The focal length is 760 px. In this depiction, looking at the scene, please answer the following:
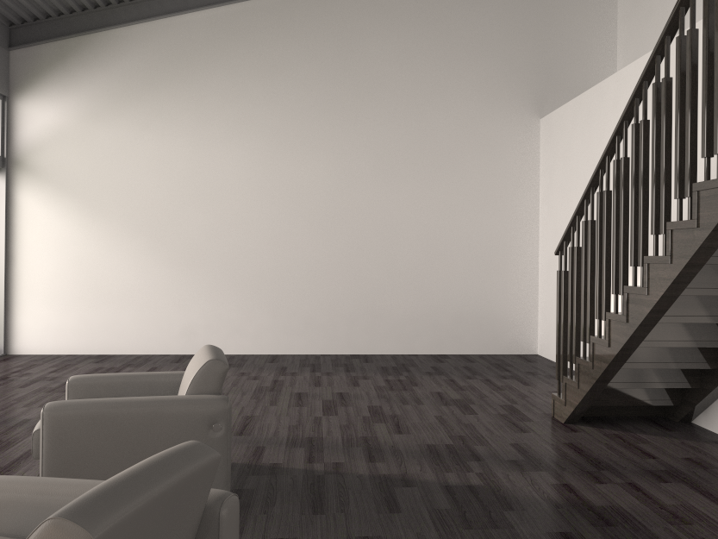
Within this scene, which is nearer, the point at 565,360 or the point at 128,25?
the point at 565,360

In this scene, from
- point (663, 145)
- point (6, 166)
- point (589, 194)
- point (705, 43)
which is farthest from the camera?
point (6, 166)

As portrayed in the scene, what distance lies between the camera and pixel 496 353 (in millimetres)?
9652

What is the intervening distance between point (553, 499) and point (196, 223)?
656cm

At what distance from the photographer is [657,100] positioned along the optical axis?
13.4ft

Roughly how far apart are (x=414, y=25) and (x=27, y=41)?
15.4 ft

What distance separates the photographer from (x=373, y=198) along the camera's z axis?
9535 millimetres

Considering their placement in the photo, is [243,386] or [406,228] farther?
[406,228]

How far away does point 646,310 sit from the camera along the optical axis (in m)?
4.19

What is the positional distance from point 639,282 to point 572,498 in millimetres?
3250

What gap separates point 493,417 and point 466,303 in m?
3.89

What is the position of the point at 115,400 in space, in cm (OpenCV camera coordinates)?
(-111, 60, 356)

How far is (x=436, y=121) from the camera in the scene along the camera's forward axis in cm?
957

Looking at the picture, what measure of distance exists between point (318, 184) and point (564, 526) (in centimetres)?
660

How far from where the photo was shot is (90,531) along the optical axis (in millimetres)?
1490

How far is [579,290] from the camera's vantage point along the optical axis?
17.6ft

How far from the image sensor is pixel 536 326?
9.68 m

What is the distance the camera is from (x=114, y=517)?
1567 mm

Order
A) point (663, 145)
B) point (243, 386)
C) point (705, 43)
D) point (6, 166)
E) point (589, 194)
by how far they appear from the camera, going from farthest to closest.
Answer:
point (6, 166) > point (243, 386) > point (589, 194) > point (663, 145) > point (705, 43)

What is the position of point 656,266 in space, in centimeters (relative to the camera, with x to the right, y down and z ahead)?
(161, -2, 407)

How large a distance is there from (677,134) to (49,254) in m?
7.70

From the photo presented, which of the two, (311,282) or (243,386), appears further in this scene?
(311,282)

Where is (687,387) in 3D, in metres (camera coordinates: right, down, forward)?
(2.32, 0.83, 5.32)
